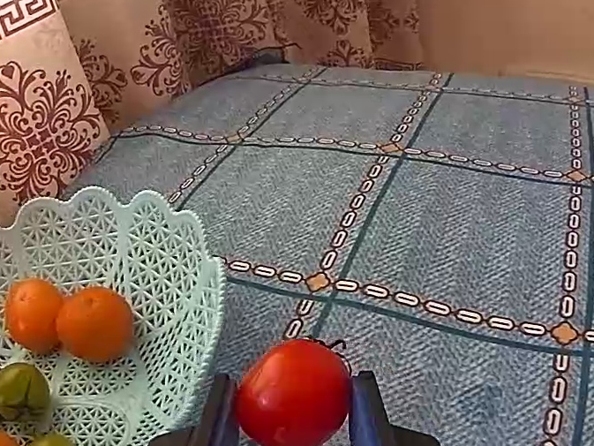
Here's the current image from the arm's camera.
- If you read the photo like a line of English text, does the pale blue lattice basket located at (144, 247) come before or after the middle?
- before
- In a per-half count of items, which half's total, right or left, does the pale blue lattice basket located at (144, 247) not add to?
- right
